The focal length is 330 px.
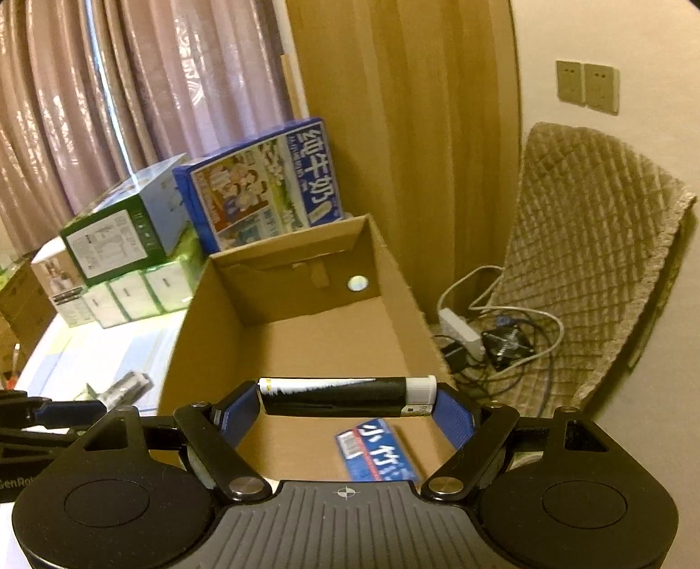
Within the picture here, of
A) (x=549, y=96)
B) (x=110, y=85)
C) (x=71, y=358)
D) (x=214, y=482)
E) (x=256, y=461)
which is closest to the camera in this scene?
(x=214, y=482)

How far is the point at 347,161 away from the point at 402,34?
0.311 meters

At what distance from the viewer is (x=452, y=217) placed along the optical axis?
818 millimetres

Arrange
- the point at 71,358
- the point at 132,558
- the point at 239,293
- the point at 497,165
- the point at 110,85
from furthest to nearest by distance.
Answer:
the point at 110,85 → the point at 497,165 → the point at 71,358 → the point at 239,293 → the point at 132,558

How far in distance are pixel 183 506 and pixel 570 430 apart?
0.094 metres

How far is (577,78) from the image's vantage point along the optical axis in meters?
0.456

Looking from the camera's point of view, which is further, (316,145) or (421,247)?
(421,247)

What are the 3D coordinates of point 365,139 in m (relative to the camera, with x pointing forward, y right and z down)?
(0.677, 0.033, -0.307)

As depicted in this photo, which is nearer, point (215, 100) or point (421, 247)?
point (421, 247)

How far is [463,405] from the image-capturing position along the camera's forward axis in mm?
104

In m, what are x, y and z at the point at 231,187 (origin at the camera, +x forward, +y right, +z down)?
(0.514, -0.191, -0.159)

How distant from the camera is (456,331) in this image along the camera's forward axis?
2.442 ft

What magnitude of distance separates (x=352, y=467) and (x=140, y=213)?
469 mm

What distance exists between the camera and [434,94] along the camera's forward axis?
2.100ft

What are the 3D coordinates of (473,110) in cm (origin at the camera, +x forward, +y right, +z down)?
(67.2, 28.2, -40.4)

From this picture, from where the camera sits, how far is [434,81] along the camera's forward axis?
0.624 meters

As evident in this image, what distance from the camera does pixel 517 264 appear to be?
757 millimetres

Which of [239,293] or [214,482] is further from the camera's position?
[239,293]

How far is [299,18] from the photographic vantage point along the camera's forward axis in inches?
20.06

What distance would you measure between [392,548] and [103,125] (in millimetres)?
1744

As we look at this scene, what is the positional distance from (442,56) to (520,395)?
0.763 meters

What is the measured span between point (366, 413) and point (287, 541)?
8.9cm

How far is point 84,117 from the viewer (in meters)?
1.070
